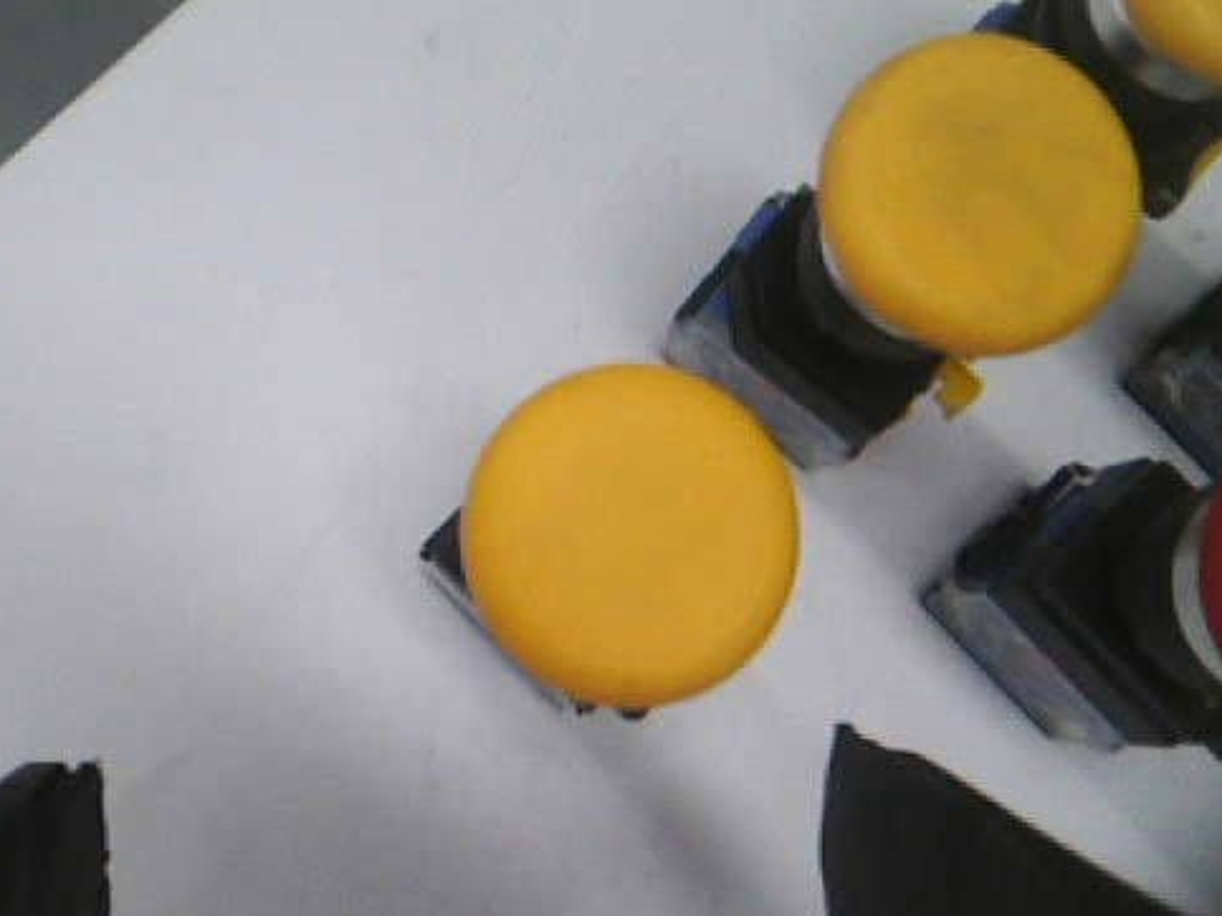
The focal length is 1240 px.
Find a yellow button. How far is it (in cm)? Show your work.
Pixel: (631, 507)
Opposite edges: (576, 698), (684, 376)
Apparent size = sqrt((684 - 576)^2 + (698 - 376)^2) = 340 px
Actual size: about 3.8 cm
Depth = focal length * actual size / apparent size = 1240 * 3.8 / 340 = 13.9 cm
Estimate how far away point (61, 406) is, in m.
0.21
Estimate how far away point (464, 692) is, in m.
0.21
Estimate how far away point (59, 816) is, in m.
0.10
